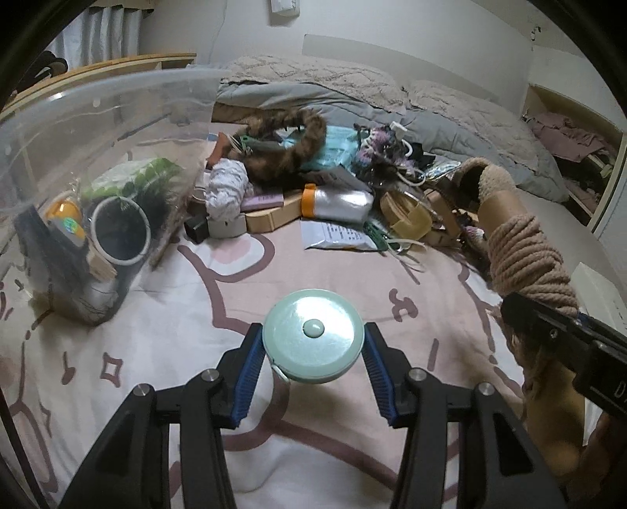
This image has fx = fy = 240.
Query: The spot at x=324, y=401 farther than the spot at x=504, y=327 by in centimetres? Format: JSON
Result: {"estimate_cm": 4}
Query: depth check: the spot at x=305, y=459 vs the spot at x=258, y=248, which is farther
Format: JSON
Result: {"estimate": "spot at x=258, y=248"}
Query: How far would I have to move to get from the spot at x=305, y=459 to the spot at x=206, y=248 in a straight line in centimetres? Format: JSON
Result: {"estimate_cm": 23}
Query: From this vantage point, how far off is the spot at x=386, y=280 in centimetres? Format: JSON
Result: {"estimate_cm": 24}
